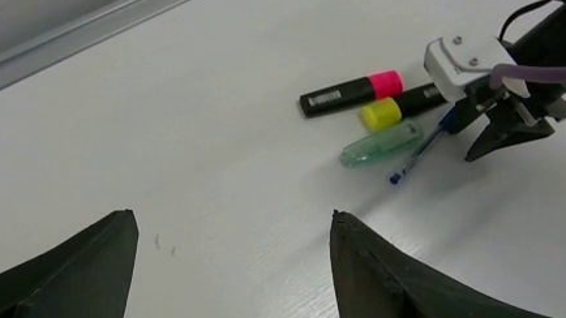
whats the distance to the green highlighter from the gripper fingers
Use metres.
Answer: Measured at the fingertips, my distance to the green highlighter is 0.367 m.
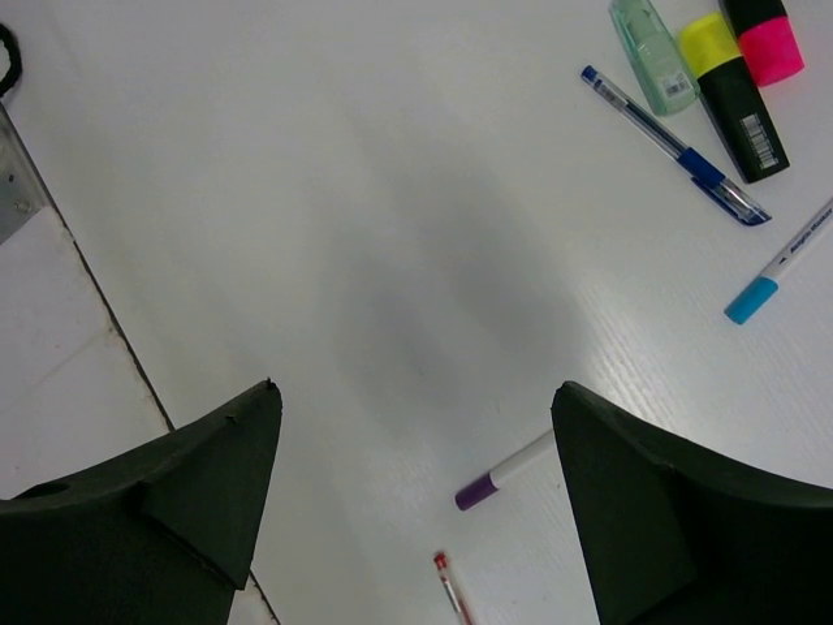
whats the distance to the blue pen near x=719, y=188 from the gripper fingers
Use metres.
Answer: Measured at the fingertips, my distance to the blue pen near x=719, y=188 is 0.268 m.
